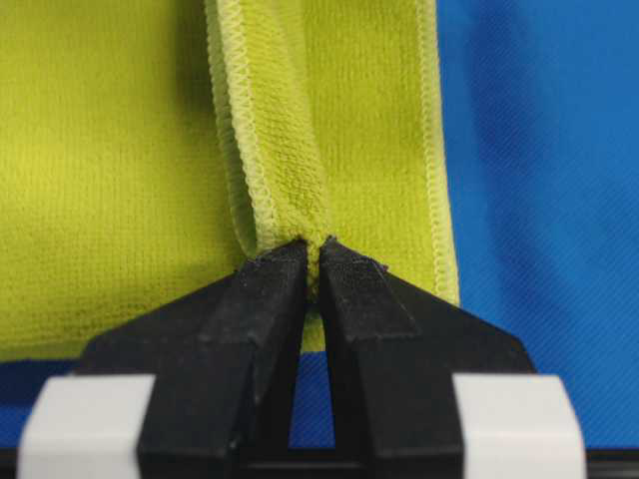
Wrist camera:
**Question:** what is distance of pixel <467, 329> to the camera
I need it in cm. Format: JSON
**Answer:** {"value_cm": 8.8}

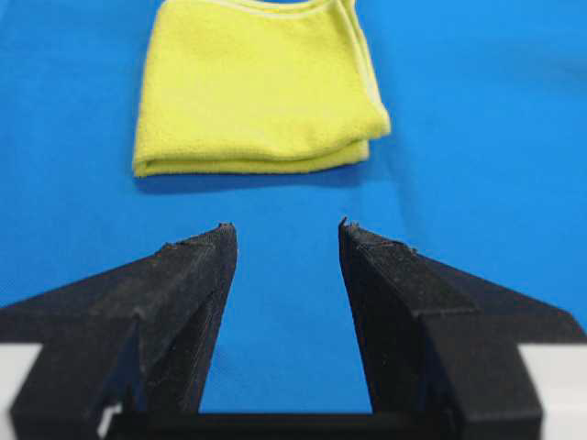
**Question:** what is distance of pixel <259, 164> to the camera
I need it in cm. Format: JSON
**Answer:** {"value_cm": 36.1}

